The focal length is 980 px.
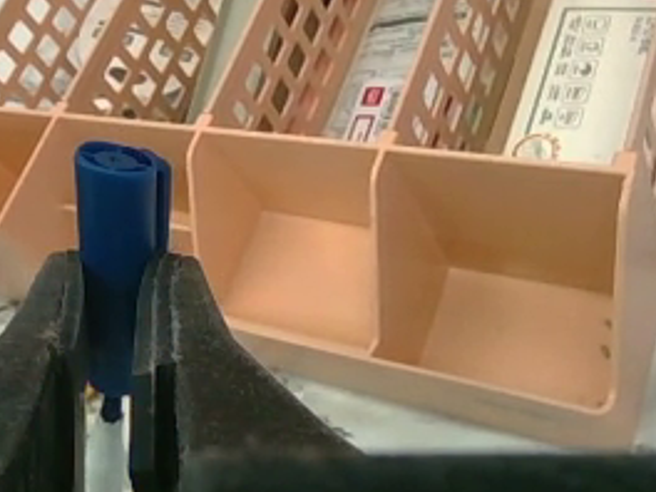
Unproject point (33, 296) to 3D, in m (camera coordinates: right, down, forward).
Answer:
(-0.035, 0.006, 0.115)

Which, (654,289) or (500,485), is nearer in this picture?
(500,485)

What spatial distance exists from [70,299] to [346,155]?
0.254 m

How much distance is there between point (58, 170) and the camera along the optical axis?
428 millimetres

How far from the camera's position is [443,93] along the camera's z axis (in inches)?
15.45

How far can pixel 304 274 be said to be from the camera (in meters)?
0.413

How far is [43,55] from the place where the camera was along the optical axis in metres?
0.565

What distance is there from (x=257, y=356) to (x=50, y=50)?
0.257 meters

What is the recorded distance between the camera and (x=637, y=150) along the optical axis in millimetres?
324

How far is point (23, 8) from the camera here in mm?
497

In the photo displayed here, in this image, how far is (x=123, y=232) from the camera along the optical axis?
135 mm

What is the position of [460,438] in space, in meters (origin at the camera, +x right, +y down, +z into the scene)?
(0.048, 0.071, 0.385)

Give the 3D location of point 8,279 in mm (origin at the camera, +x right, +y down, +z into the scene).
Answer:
(-156, 17, 466)

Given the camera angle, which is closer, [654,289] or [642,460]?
[642,460]

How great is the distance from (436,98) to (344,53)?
0.339 ft

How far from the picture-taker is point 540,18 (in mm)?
460

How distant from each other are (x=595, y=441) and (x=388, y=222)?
9.9cm

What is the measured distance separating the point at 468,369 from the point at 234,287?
10.1cm

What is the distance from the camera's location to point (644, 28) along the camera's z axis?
15.63 inches

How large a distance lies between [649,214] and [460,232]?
72 millimetres
